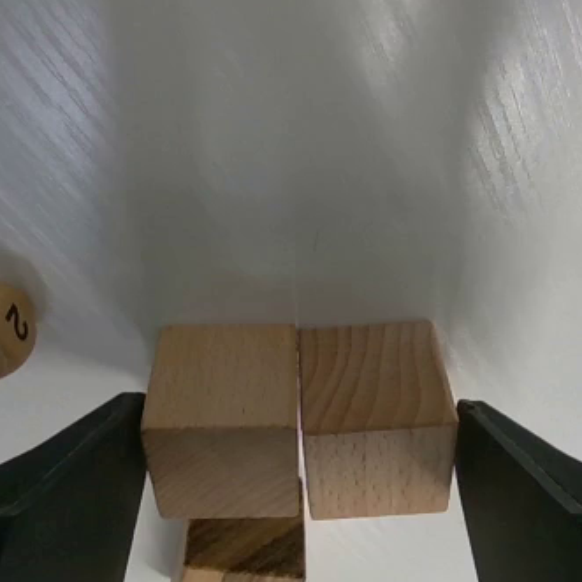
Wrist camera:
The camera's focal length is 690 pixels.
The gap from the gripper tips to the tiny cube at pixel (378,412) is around 23 mm.
